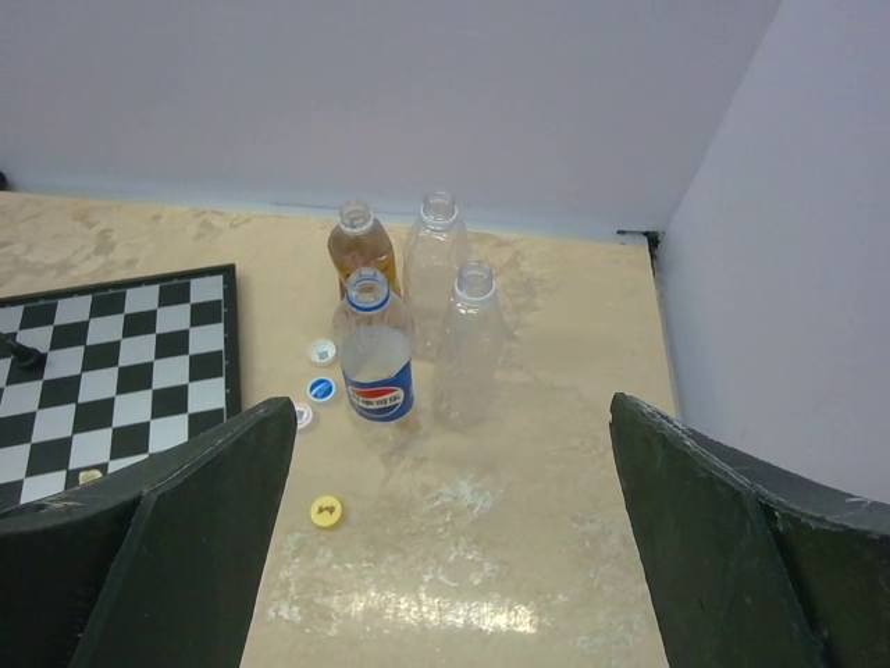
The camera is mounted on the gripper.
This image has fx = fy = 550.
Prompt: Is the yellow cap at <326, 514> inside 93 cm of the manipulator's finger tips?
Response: Yes.

